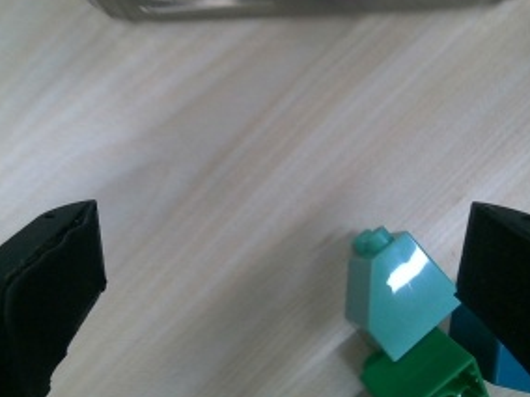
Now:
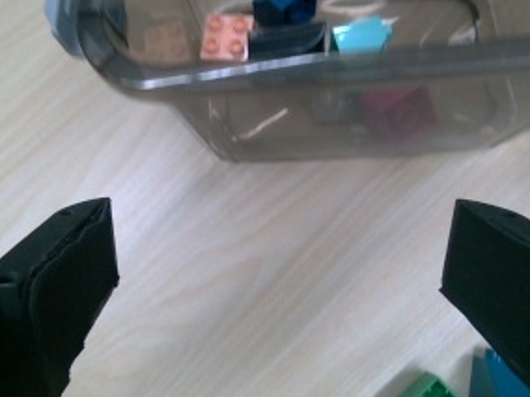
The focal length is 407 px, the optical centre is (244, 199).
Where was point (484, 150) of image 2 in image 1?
[481, 11]
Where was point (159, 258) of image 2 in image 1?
[19, 162]
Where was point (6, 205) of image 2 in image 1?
out of view
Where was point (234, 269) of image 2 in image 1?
[130, 177]
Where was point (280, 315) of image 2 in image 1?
[197, 241]
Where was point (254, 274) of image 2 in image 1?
[160, 184]
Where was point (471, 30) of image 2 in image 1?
out of view
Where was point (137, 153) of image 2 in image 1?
out of view
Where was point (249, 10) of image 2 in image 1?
out of view
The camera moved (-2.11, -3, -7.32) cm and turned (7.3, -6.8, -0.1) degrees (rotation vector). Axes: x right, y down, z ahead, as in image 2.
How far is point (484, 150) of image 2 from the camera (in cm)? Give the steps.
In image 1: (481, 11)
Lens distortion: small
Without the rotation = (481, 11) rotated by (-7.3, 6.8, 0.1) degrees = (537, 59)
Parallax in y = 59 - 150 = -91 px
Pixels from centre = 59 - 199 = -140 px
Depth = (focal length * move down - pixels from centre * move ahead) / parallax = (407 * (-3) - (-140) * (-7.32)) / (-91) = (-1221 - 1024.8) / (-91) = -2245.8 / (-91) = 24.7 cm
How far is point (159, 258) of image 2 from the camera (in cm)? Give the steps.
In image 1: (19, 162)
Lens distortion: small
Without the rotation = (19, 162) rotated by (-7.3, 6.8, 0.1) degrees = (79, 214)
Parallax in x = 79 - 159 = -80 px
Pixels from centre = 79 - 244 = -165 px
Depth = (focal length * move right - pixels from centre * move ahead) / parallax = (407 * (-2.11) - (-165) * (-7.32)) / (-80) = (-858.77 - 1207.8) / (-80) = -2066.57 / (-80) = 25.8 cm
